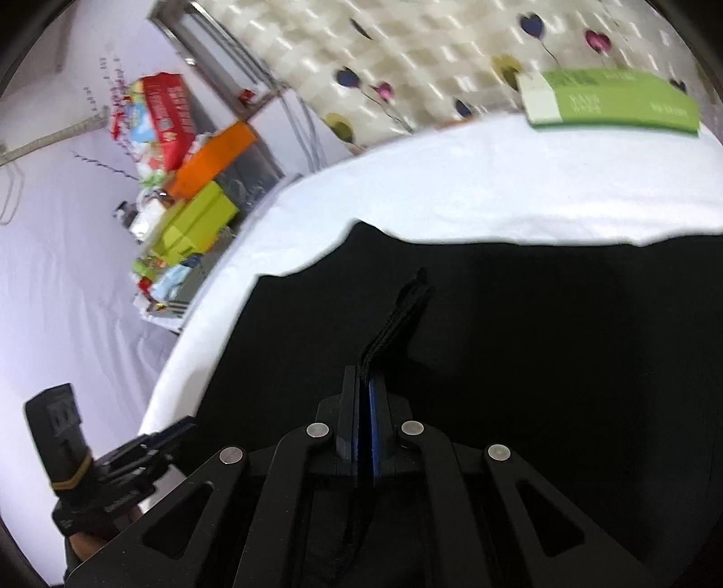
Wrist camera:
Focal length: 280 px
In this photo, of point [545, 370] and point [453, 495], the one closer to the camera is point [453, 495].
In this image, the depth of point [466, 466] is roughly 0.063 meters.
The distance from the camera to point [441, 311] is 0.135 meters.
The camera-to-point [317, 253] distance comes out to 0.272 meters.
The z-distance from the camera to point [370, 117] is 0.385 meters.
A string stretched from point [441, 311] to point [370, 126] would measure 0.399 meters.
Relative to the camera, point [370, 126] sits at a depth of 0.399 meters.
